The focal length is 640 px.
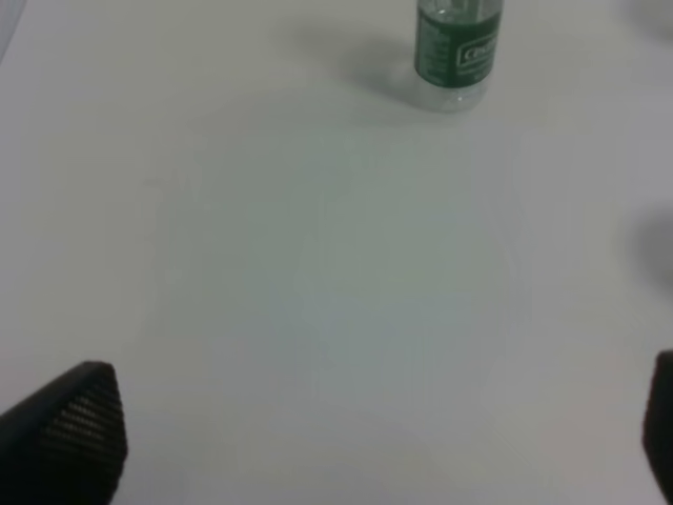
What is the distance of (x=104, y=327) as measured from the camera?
0.360 metres

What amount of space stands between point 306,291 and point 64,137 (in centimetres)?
22.0

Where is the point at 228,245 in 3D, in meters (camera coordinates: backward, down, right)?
(-0.392, -0.007, -0.070)

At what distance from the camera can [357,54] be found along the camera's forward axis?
0.501 metres

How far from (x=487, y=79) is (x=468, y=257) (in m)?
0.146

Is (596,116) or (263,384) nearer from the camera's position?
(263,384)

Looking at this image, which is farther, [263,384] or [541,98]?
[541,98]

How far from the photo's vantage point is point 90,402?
100 mm

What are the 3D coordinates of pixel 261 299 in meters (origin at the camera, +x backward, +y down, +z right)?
(-0.368, 0.025, -0.047)

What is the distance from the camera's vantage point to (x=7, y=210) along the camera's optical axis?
1.357ft

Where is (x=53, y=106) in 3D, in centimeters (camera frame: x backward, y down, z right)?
(-47.3, -11.0, -21.2)

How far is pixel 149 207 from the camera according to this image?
0.412 metres

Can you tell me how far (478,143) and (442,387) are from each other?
0.185m

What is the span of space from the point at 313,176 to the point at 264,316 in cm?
11.1

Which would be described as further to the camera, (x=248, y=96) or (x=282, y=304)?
(x=248, y=96)

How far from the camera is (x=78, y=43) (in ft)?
1.702

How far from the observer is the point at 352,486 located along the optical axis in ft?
0.997

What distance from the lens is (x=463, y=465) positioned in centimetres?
30.9

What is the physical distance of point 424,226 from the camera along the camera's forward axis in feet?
1.301

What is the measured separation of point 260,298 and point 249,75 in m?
0.203

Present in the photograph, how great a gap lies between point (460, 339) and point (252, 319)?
0.116 meters
